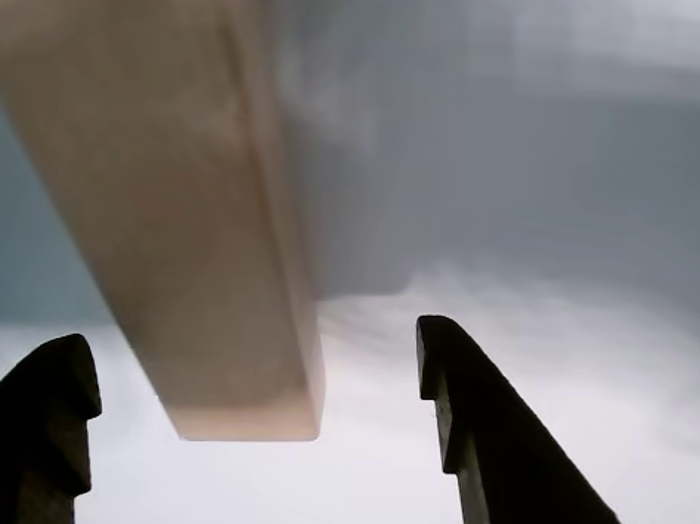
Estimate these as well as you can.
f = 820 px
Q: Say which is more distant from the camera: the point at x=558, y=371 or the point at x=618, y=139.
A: point at x=558, y=371
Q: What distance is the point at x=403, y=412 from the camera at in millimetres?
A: 156
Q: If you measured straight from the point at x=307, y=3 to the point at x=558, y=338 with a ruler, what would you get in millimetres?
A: 72
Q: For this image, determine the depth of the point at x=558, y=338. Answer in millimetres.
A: 140
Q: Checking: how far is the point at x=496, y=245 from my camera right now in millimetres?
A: 130
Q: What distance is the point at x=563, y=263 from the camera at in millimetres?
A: 131
